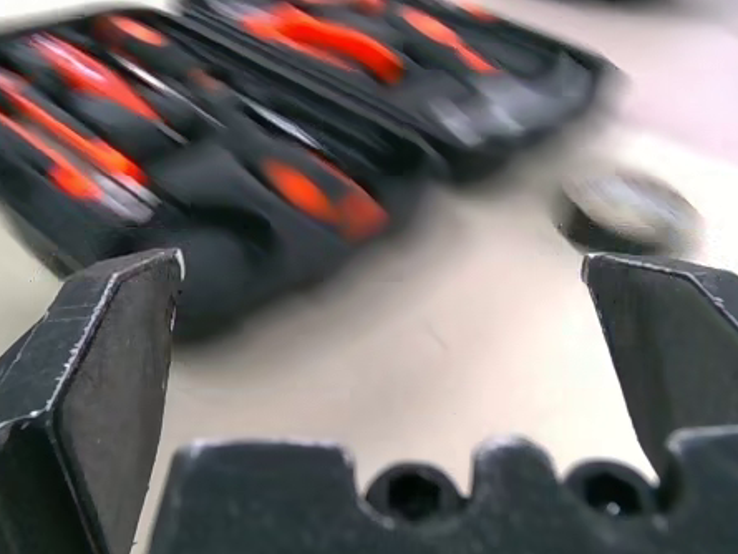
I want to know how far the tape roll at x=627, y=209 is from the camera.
Approximately 277 millimetres
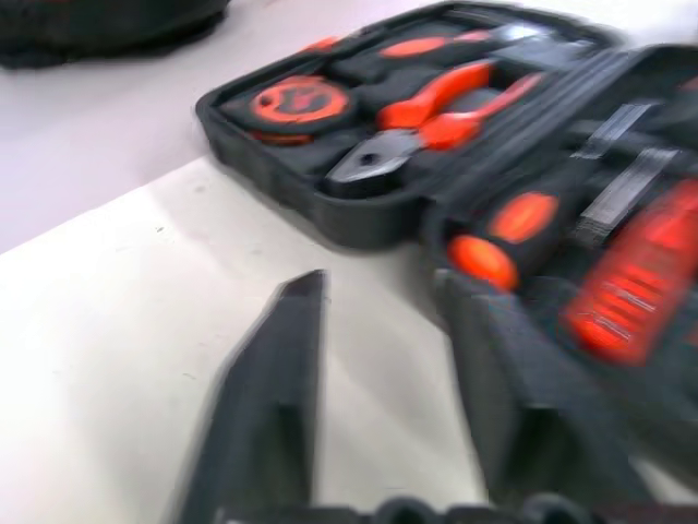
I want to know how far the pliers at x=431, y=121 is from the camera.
Approximately 197 millimetres
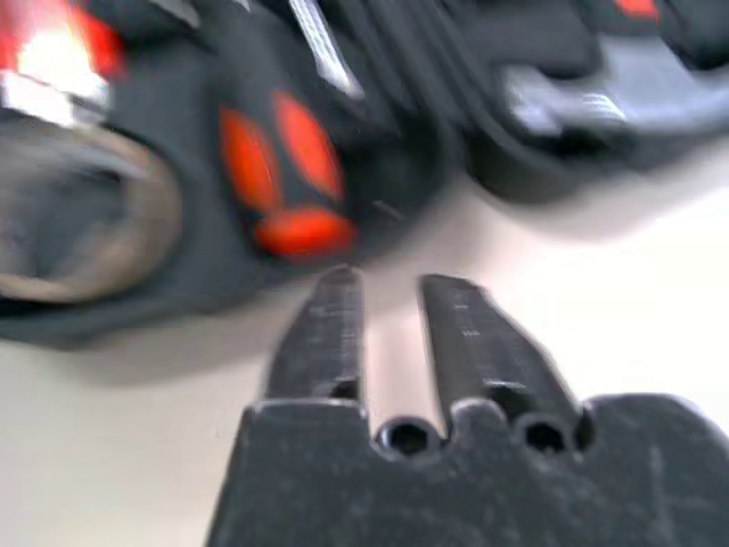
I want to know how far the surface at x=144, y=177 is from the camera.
Approximately 119 millimetres
